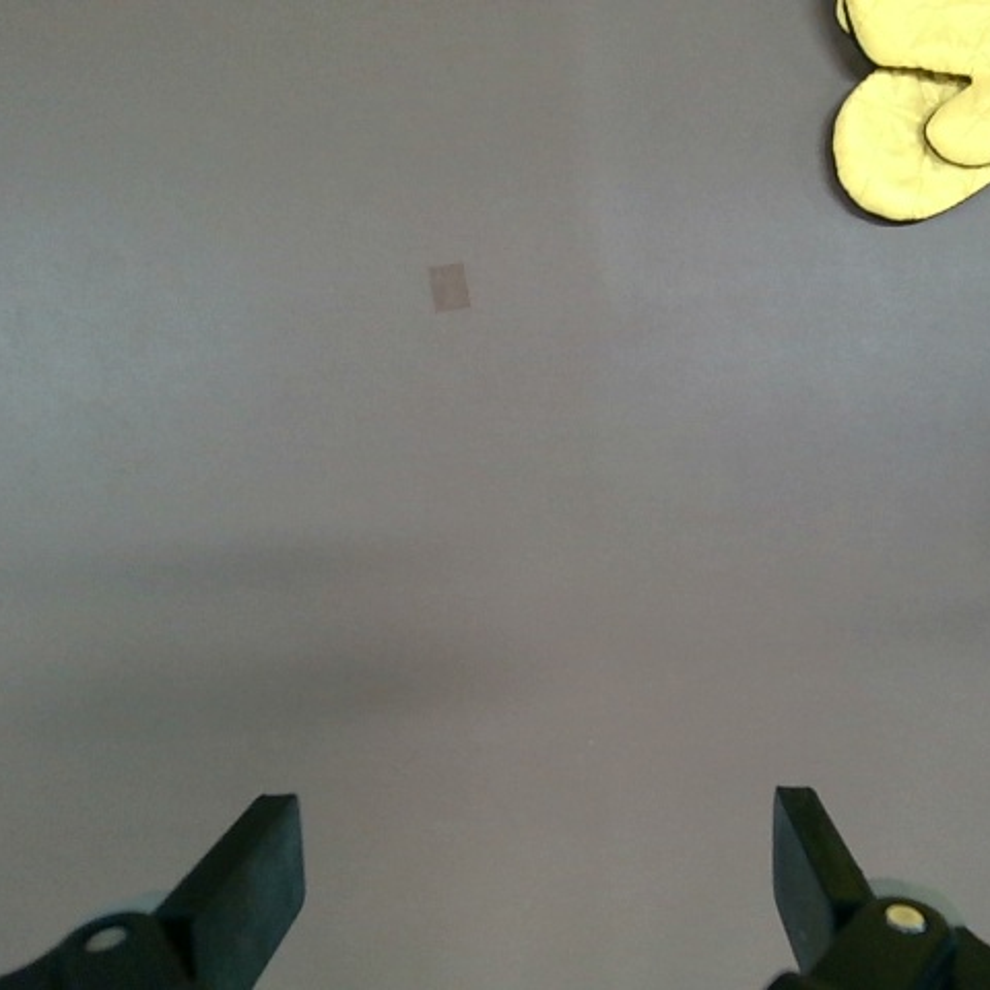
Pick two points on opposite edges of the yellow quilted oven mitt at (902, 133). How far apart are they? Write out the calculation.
Real size ≈ 10.1 cm
Edges: (864, 78), (953, 205)
Apparent size = √((953 − 864)² + (205 − 78)²) = 155 px
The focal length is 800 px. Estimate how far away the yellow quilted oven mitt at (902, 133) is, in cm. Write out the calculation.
Depth = focal length × real size / apparent size = 800 × 10.1 / 155 = 52.1 cm
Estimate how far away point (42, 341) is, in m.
0.526
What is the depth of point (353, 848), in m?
0.579
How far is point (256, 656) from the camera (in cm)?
55.8
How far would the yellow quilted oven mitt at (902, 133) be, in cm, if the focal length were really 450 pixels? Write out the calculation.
Depth = focal length × real size / apparent size = 450 × 10.1 / 155 = 29.3 cm
